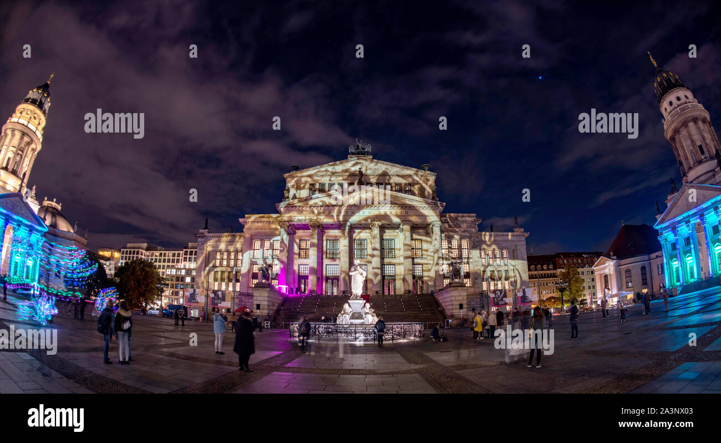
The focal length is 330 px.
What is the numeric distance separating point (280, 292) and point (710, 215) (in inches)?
2306

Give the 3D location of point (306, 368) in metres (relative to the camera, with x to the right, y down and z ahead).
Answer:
(-1.60, 4.39, 9.76)

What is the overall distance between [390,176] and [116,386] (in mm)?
48597

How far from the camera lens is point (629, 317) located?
25266mm

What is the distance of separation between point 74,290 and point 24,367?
53.3m

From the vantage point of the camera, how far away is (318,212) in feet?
154

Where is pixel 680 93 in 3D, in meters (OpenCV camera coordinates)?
(58.11, -23.14, 59.22)

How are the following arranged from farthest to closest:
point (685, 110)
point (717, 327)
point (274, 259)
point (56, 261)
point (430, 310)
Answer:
point (56, 261) > point (685, 110) > point (274, 259) > point (430, 310) > point (717, 327)

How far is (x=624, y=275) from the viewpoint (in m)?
71.9

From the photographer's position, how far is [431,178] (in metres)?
52.8

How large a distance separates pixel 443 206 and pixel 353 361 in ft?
128

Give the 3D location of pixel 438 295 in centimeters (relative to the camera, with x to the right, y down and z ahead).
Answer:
(909, 854, 3781)

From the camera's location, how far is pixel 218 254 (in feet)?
181

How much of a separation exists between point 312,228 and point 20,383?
39.9 m

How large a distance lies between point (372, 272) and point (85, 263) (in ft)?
152

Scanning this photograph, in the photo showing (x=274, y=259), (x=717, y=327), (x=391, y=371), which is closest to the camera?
(x=391, y=371)

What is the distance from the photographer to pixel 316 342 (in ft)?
59.1

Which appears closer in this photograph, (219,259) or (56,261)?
(219,259)

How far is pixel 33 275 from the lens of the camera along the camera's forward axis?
56375 mm

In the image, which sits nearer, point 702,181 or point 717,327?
point 717,327

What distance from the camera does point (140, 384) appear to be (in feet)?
22.4

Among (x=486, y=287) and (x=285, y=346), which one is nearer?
(x=285, y=346)

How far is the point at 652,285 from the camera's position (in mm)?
65938
